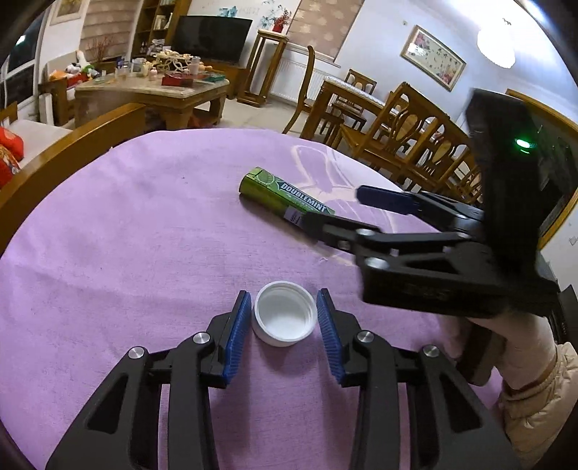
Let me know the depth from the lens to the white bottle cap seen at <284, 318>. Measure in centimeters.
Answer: Roughly 11.9 cm from the viewpoint.
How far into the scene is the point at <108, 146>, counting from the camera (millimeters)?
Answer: The depth is 555 mm.
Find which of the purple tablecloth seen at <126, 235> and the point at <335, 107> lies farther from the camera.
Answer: I think the point at <335, 107>.
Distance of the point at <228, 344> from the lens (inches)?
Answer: Close to 3.0 in.
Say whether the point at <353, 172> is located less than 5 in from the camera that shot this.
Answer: No
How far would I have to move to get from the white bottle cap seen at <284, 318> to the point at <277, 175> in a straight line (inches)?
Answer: I'd say 6.2 in.
